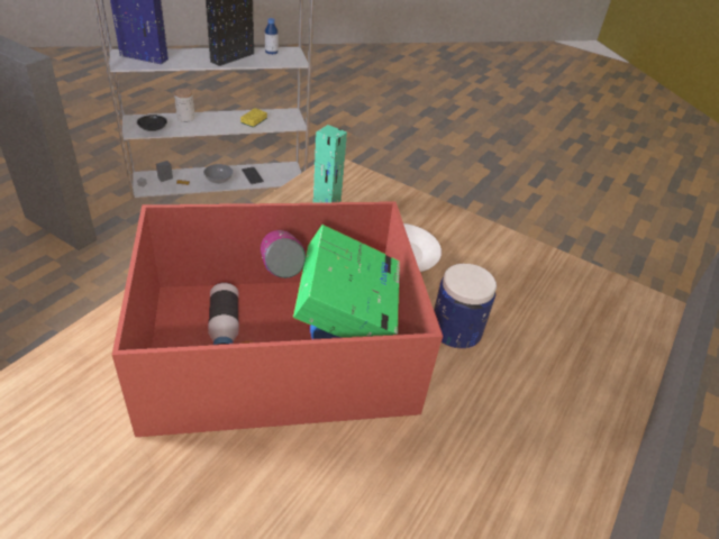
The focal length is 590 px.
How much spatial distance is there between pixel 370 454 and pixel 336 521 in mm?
106

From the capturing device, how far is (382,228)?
100.1 cm

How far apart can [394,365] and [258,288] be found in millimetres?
350

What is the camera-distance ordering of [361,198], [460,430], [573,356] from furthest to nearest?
[361,198] > [573,356] > [460,430]

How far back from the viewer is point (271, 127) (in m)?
2.711

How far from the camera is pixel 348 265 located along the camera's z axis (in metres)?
0.815

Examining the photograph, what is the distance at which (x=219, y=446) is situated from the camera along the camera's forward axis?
798 mm

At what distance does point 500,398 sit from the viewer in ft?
2.960

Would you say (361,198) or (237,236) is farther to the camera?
(361,198)

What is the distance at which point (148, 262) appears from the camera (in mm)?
912

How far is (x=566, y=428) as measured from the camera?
2.858ft

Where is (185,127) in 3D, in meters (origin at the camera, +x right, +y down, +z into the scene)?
(-0.776, -0.635, 2.640)

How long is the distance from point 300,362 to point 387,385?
0.440 ft

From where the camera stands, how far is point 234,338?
910 millimetres

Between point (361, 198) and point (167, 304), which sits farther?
point (361, 198)

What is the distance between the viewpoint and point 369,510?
0.749 m

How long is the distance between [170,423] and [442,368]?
0.414 m

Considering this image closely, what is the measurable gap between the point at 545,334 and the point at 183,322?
60.7cm

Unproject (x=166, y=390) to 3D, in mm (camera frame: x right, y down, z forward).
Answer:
(-242, 152, 741)

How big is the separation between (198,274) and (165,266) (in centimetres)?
5.5

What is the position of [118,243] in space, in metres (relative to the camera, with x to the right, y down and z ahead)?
(-1.008, -0.110, 2.471)

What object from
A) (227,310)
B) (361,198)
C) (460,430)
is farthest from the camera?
(361,198)
